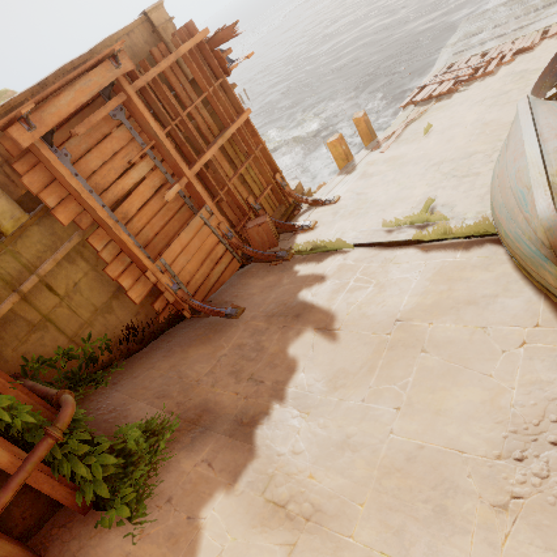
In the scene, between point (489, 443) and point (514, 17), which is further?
point (514, 17)

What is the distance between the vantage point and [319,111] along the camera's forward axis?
26471 millimetres

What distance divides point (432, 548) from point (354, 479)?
91 cm

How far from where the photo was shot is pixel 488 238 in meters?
6.54

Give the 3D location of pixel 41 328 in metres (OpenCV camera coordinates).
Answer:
(-3.87, 0.82, 6.61)

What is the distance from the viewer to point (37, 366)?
6512 mm

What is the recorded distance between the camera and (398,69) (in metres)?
26.0

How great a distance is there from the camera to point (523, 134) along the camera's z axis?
6.23m

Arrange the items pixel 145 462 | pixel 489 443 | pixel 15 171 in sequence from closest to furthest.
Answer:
pixel 489 443 < pixel 145 462 < pixel 15 171

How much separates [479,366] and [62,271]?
251 inches

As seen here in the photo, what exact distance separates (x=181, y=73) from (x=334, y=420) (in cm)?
767

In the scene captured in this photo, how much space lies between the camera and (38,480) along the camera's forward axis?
177 inches

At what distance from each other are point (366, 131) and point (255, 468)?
1182 centimetres

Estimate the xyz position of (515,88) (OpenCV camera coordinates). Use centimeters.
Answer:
(663, -533, 1219)

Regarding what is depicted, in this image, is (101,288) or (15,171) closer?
(15,171)

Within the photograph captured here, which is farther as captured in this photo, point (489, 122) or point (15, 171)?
point (489, 122)

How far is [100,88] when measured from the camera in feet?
22.8

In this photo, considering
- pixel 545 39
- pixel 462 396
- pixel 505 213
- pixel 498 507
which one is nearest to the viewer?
pixel 498 507

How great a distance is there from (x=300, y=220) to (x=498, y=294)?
570 centimetres

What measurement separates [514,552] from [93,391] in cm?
601

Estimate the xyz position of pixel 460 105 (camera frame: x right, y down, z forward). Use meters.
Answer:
(5.53, -5.28, 13.17)

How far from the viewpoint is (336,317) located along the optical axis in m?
6.44

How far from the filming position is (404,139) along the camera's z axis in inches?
506
